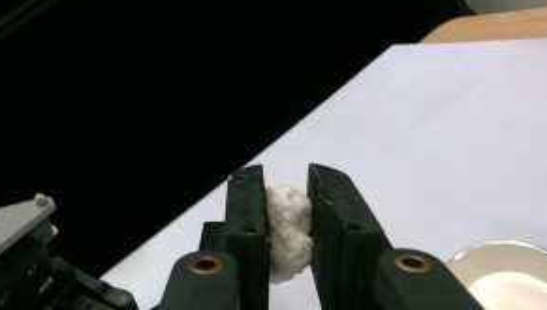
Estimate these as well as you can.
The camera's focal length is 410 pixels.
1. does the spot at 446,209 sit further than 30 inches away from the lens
no
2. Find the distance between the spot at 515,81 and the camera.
14.5 inches
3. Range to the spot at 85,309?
8.8 inches
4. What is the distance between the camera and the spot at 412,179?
13.2 inches
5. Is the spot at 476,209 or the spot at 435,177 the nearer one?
the spot at 476,209
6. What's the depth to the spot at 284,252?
3.7 inches
